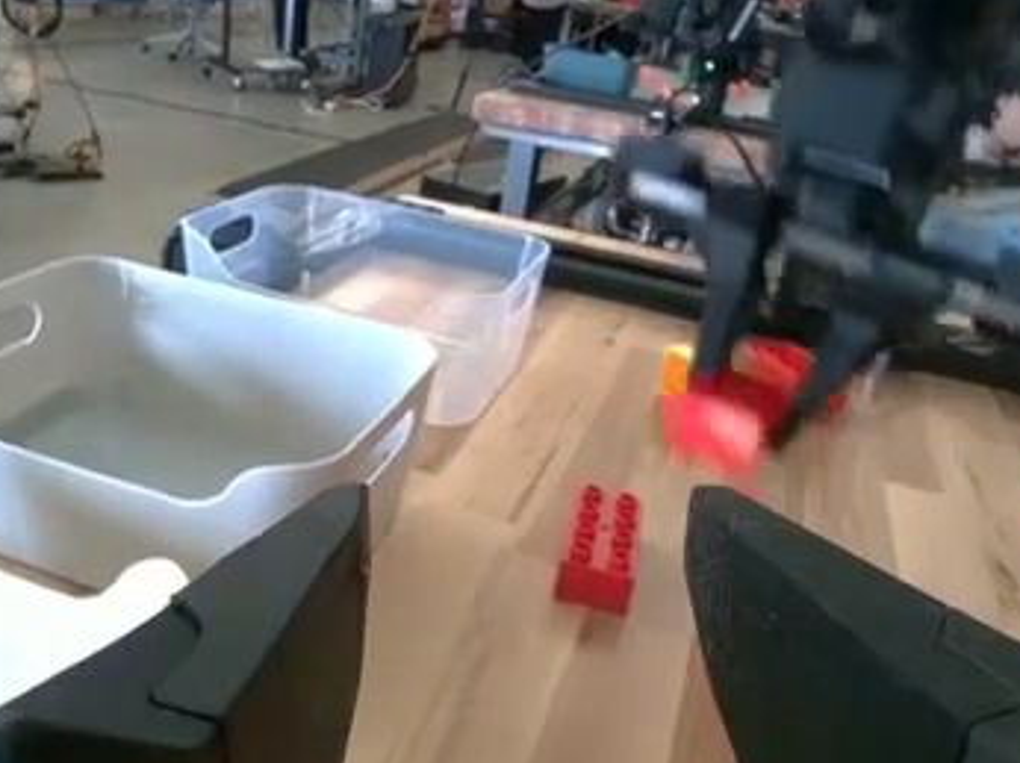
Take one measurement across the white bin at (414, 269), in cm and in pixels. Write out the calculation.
True size ≈ 20.9 cm
Edges: (185, 260), (526, 340)
Size in the image = √((526 - 185)² + (340 - 260)²) = 350 px
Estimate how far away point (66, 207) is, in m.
3.636
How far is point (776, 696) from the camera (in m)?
0.086
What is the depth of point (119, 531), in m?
0.340
